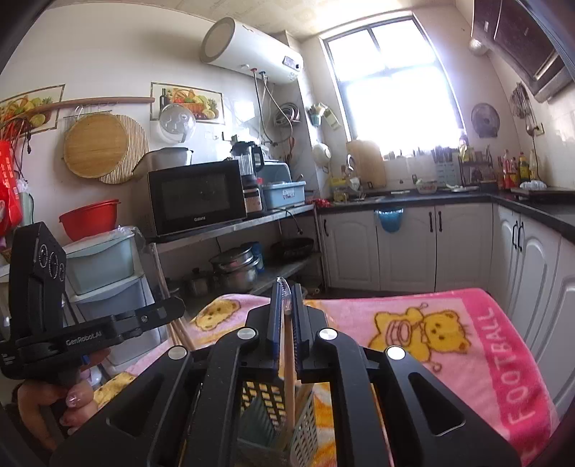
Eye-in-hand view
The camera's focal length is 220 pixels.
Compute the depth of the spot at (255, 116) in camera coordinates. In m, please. 1.66 m
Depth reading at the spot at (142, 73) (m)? 0.86 m
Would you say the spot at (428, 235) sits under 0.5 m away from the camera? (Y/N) N
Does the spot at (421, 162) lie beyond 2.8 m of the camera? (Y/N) N
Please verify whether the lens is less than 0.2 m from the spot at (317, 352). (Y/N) Y
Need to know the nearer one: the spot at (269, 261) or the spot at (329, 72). the spot at (269, 261)
